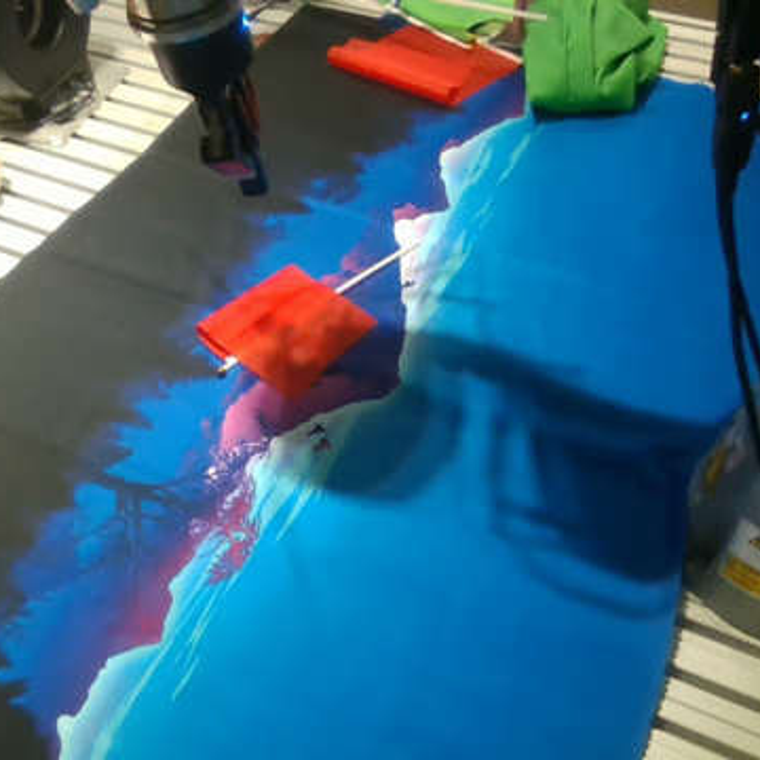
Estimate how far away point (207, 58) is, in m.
0.694
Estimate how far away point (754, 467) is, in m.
0.700
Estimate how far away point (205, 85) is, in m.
0.711
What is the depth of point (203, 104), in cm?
72.4
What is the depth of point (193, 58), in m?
0.694
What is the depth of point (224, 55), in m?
0.699
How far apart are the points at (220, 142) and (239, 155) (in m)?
0.022
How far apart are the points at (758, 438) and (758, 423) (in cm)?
1.1
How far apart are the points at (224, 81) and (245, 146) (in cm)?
7.4
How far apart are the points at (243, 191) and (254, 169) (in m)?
0.021
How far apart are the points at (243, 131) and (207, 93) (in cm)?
5.6
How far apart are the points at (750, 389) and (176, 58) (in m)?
0.483
